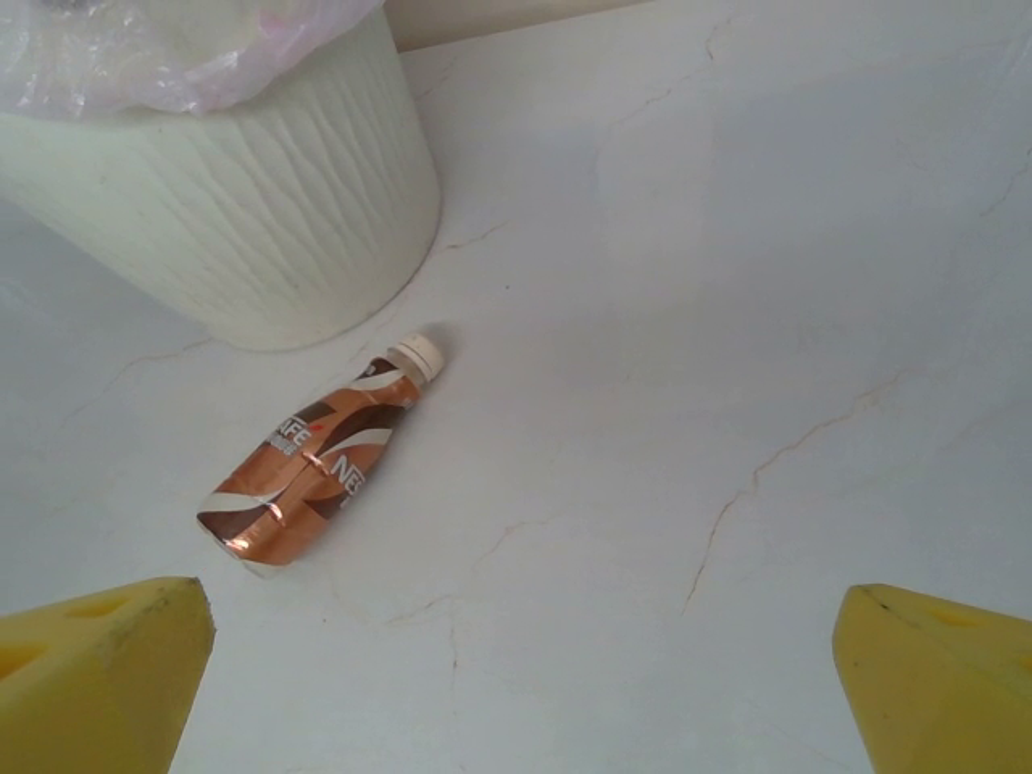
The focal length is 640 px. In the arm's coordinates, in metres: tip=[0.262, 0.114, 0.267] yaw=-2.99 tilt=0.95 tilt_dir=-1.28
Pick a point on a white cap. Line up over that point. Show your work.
White cap: at (423, 353)
Where the gripper would land: (615, 680)
Error right in the picture ~ -0.104 m
Error up in the picture ~ 0.181 m
Picture right, in the arm's axes = (cos(yaw), sin(yaw)) = (cos(-2.99), sin(-2.99)) = (-0.989, -0.151)
Picture up, in the arm's axes = (-sin(yaw), cos(yaw)) = (0.151, -0.989)
Move = error right * picture right + error up * picture up = -0.104 * (-0.989, -0.151) + 0.181 * (0.151, -0.989) = (0.130, -0.163) m
New position = tip + move = (0.262, 0.114) + (0.130, -0.163) = (0.392, -0.049) m
Distance to move = sqrt(0.130**2 + (-0.163)**2) = 0.208 m
Already lined up (within 0.02 m)? 0.208 >= 0.02, so no
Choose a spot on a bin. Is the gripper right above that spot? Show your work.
Bin: at (244, 212)
Where the gripper would land: (615, 680)
Error right in the picture ~ -0.164 m
Error up in the picture ~ 0.208 m
Picture right, in the arm's axes = (cos(yaw), sin(yaw)) = (cos(-2.99), sin(-2.99)) = (-0.989, -0.151)
Picture up, in the arm's axes = (-sin(yaw), cos(yaw)) = (0.151, -0.989)
Move = error right * picture right + error up * picture up = -0.164 * (-0.989, -0.151) + 0.208 * (0.151, -0.989) = (0.194, -0.181) m
New position = tip + move = (0.262, 0.114) + (0.194, -0.181) = (0.456, -0.067) m
Distance to move = sqrt(0.194**2 + (-0.181)**2) = 0.265 m
Lined up (within 0.02 m)? 0.265 >= 0.02, so no
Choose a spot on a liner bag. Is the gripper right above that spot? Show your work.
Liner bag: at (195, 49)
Where the gripper would land: (615, 680)
Error right in the picture ~ -0.131 m
Error up in the picture ~ 0.205 m
Picture right, in the arm's axes = (cos(yaw), sin(yaw)) = (cos(-2.99), sin(-2.99)) = (-0.989, -0.151)
Picture up, in the arm's axes = (-sin(yaw), cos(yaw)) = (0.151, -0.989)
Move = error right * picture right + error up * picture up = -0.131 * (-0.989, -0.151) + 0.205 * (0.151, -0.989) = (0.161, -0.183) m
New position = tip + move = (0.262, 0.114) + (0.161, -0.183) = (0.423, -0.069) m
Distance to move = sqrt(0.161**2 + (-0.183)**2) = 0.244 m
Lined up (within 0.02 m)? 0.244 >= 0.02, so no
